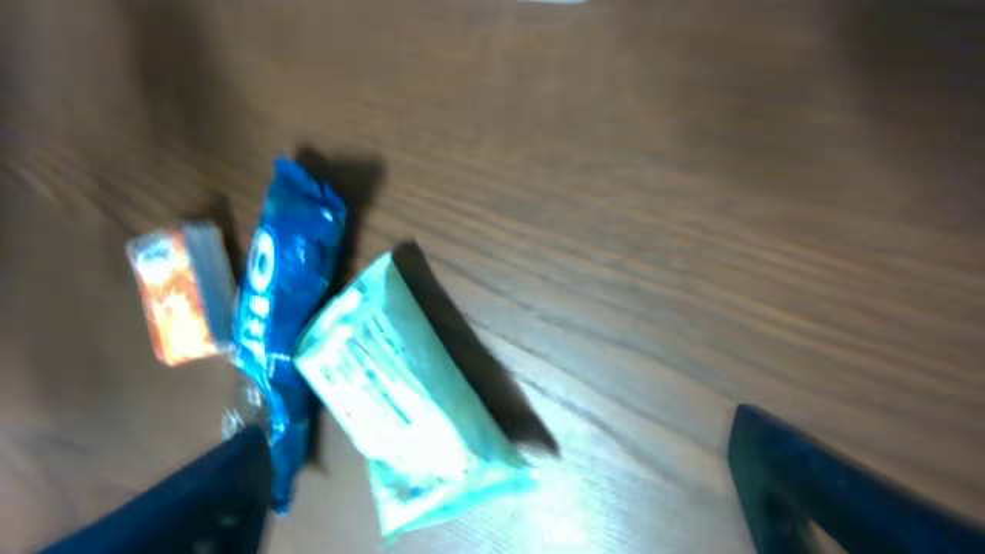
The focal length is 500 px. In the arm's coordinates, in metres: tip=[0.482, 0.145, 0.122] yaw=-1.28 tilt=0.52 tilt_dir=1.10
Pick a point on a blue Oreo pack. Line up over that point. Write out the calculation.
Blue Oreo pack: at (302, 217)
Spot straight below the gripper: (604, 334)
Offset right in the image ≈ -0.140 m
Offset up in the image ≈ 0.050 m
Image right, in the arm's axes = (cos(yaw), sin(yaw)) = (cos(-1.28), sin(-1.28)) = (0.287, -0.958)
Image up, in the arm's axes = (-sin(yaw), cos(yaw)) = (0.958, 0.287)
Move = offset right * image right + offset up * image up = -0.140 * (0.287, -0.958) + 0.050 * (0.958, 0.287) = (0.008, 0.148) m
Target = tip + move = (0.482, 0.145) + (0.008, 0.148) = (0.490, 0.293) m
Length of the move = sqrt(0.008^2 + 0.148^2) = 0.148 m
Lined up before the move (within 0.02 m)? 0.148 >= 0.02, so no
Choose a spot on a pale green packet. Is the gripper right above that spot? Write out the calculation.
Pale green packet: at (374, 362)
Spot straight below the gripper: (604, 334)
Offset right in the image ≈ -0.094 m
Offset up in the image ≈ -0.015 m
Image right, in the arm's axes = (cos(yaw), sin(yaw)) = (cos(-1.28), sin(-1.28)) = (0.287, -0.958)
Image up, in the arm's axes = (-sin(yaw), cos(yaw)) = (0.958, 0.287)
Move = offset right * image right + offset up * image up = -0.094 * (0.287, -0.958) + (-0.015) * (0.958, 0.287) = (-0.041, 0.086) m
Target = tip + move = (0.482, 0.145) + (-0.041, 0.086) = (0.441, 0.231) m
Length of the move = sqrt((-0.041)^2 + 0.086^2) = 0.095 m
Lined up (within 0.02 m)? 0.095 >= 0.02, so no
